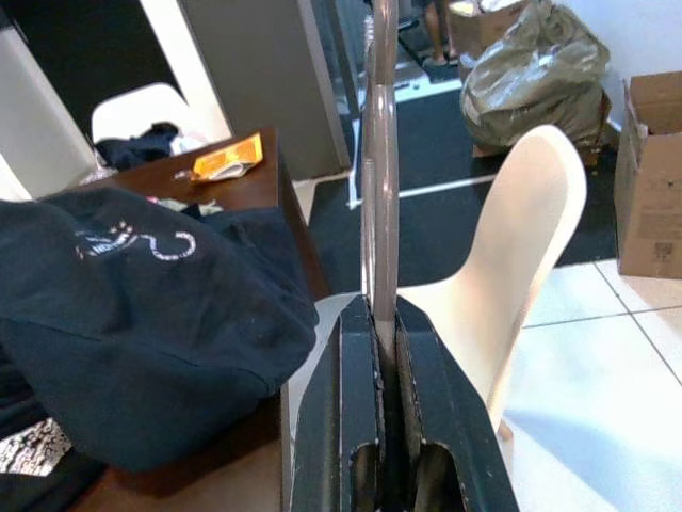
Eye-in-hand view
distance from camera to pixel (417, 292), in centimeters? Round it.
77 centimeters
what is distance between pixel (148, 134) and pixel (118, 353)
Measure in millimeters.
995 millimeters
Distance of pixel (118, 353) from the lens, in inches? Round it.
10 inches
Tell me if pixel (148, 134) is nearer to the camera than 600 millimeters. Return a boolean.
False
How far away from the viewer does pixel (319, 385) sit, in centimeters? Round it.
8 centimeters
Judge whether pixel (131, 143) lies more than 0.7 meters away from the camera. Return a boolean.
True
